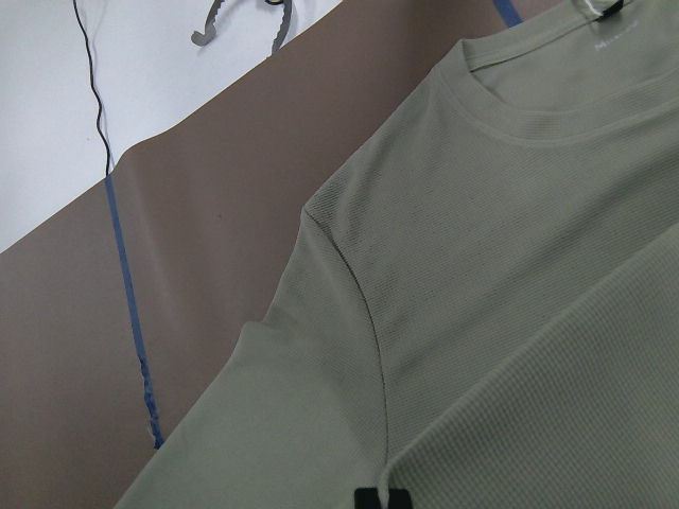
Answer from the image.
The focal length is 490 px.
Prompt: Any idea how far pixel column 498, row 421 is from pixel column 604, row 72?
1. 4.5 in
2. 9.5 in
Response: 2

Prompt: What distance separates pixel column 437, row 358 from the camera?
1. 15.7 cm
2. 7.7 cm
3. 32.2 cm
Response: 3

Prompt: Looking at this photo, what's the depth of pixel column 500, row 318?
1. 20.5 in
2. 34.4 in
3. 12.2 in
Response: 3

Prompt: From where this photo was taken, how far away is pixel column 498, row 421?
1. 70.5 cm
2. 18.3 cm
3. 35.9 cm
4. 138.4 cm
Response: 2

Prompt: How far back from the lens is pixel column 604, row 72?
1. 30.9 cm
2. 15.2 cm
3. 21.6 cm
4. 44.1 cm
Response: 1

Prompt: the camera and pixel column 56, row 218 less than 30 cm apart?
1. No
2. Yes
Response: 1

